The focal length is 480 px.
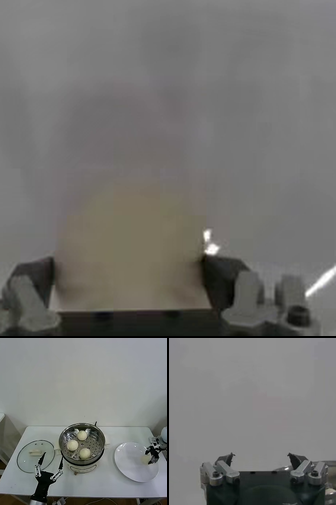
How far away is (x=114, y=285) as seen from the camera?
219mm

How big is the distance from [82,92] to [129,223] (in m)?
0.07

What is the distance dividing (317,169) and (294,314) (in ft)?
0.38

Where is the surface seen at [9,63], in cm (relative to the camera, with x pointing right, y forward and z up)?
(-8.0, 23.5, 5.3)

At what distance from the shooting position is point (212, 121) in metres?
0.25

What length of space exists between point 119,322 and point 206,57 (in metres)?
0.15

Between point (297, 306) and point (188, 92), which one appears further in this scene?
point (188, 92)

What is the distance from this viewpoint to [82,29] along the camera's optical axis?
24.0 centimetres

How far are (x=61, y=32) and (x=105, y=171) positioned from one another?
0.240 ft

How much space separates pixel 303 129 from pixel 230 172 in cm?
4.4

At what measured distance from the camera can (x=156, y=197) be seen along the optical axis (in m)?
0.24

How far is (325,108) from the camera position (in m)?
0.26

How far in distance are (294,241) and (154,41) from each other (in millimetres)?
126

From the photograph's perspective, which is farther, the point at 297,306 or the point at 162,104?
the point at 162,104

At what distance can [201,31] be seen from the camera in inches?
9.80

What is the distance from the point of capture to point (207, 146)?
0.25 meters

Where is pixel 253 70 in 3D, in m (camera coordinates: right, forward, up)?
(0.043, 0.253, 0.050)

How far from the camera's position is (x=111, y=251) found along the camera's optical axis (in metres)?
0.23

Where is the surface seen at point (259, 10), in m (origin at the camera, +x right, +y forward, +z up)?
(0.046, 0.252, 0.081)

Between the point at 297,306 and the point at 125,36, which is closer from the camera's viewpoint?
the point at 297,306

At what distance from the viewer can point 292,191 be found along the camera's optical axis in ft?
0.85
